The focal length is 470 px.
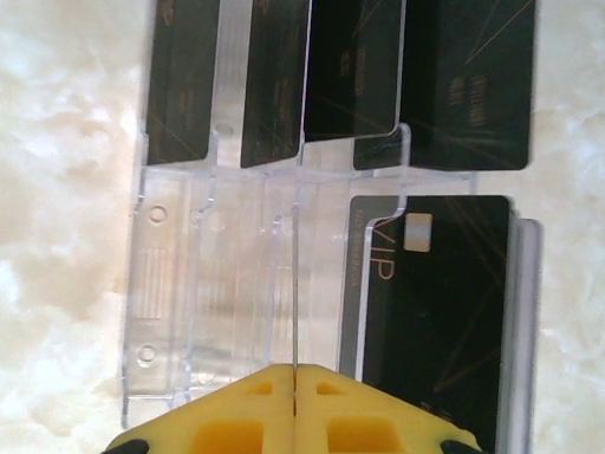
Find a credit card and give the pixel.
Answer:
(296,280)

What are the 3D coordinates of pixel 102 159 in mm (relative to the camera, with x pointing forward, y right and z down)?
(198, -87, -29)

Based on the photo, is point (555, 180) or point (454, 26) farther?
point (555, 180)

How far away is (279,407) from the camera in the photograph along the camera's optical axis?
74mm

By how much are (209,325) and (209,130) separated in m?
0.09

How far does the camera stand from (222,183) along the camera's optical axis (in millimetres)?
211

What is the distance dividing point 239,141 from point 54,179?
0.08 metres

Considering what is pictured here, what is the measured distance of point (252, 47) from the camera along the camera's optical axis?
0.618 ft

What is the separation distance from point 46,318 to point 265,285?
3.71 inches

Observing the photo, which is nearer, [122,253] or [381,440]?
[381,440]

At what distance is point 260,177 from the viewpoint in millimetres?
216

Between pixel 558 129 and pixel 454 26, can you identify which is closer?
pixel 454 26

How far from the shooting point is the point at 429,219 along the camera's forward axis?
135 mm

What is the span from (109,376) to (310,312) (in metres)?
0.09

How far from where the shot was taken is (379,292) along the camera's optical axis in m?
0.14

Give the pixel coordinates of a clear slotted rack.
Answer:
(193, 280)

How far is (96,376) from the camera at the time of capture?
0.655ft

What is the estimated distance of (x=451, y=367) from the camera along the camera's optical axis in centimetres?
12.8

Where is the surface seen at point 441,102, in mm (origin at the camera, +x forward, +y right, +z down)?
(139, 42, -38)
